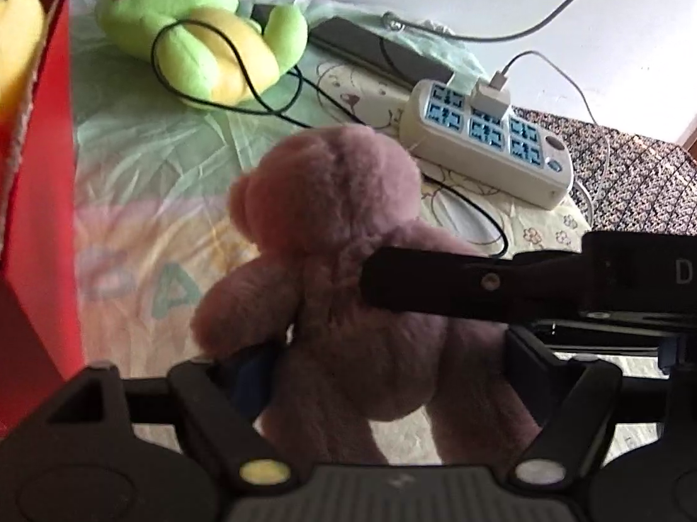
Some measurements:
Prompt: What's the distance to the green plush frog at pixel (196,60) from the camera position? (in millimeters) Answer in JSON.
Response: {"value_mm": 287}

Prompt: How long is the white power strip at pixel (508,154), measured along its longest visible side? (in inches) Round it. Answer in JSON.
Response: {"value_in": 7}

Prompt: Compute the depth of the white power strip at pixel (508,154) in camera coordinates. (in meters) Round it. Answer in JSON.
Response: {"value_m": 0.40}

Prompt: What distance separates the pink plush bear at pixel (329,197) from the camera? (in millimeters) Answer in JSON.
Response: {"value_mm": 135}

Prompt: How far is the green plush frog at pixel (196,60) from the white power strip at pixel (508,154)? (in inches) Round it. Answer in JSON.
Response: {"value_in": 10}

